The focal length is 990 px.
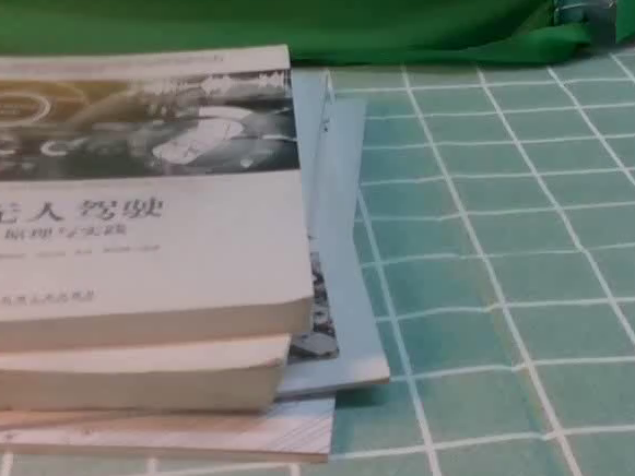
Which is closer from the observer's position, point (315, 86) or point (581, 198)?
point (581, 198)

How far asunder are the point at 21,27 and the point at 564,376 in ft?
1.34

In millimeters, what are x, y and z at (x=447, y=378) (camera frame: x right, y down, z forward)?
(46, 49, 344)

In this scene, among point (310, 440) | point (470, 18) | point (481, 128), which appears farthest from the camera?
point (470, 18)

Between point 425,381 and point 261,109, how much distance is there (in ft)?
0.53

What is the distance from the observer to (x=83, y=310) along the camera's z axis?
32.6 cm

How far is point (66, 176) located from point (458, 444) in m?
0.19

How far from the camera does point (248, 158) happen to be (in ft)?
1.34

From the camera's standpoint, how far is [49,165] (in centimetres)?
41.3

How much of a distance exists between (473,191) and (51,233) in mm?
191

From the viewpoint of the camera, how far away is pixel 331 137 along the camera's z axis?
0.50 metres

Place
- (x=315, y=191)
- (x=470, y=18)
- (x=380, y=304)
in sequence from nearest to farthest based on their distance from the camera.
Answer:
(x=380, y=304)
(x=315, y=191)
(x=470, y=18)

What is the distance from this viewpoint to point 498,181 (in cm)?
46.6

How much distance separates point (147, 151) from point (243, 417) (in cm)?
13.8

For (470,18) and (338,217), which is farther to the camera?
(470,18)

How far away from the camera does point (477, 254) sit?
0.41 metres

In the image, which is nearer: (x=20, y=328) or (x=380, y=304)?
(x=20, y=328)

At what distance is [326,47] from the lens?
597 millimetres

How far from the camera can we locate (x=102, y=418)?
0.33 metres

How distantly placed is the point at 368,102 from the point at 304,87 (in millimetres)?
48

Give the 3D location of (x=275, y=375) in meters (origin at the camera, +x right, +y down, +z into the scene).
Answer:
(-0.013, 0.044, 0.316)

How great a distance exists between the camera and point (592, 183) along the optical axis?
459mm

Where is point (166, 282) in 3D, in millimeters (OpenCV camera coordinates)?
(-50, 15, 336)
